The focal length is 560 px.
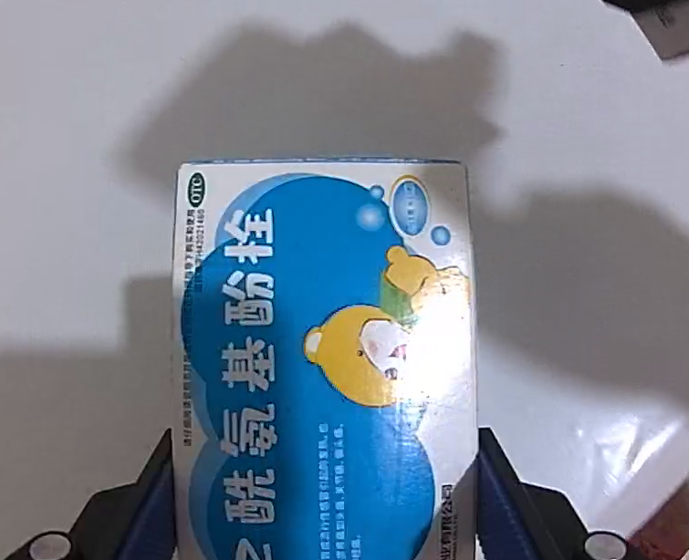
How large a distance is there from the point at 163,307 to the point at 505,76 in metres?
0.19

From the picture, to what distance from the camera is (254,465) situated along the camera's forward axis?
3.87 inches

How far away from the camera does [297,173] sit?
4.33 inches

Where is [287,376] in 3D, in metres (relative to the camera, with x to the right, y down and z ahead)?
(-0.010, 0.018, 0.102)

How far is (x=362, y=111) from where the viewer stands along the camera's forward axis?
0.25m

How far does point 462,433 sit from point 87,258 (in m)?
0.20

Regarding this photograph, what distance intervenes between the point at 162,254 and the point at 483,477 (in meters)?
0.18

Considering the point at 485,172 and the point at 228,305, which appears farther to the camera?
the point at 485,172

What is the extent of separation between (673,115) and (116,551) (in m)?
0.29

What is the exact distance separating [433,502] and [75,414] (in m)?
0.18

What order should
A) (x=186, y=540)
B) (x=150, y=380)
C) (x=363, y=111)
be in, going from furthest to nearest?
(x=363, y=111) > (x=150, y=380) > (x=186, y=540)

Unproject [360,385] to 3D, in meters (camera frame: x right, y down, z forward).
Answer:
(0.003, 0.020, 0.103)

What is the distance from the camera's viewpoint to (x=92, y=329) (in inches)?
8.91

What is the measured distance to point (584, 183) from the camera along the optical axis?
0.755 ft

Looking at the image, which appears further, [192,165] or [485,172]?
[485,172]

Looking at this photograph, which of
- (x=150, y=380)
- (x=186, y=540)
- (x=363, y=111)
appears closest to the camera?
(x=186, y=540)

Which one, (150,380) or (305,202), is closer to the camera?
(305,202)

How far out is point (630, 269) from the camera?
0.22 metres

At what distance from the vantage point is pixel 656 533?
0.46 metres

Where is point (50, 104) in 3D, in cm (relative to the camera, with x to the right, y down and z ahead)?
(-16.1, -9.8, 26.8)

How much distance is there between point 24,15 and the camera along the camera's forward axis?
298 mm

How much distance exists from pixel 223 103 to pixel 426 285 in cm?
18.7

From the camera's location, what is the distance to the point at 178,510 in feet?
0.32
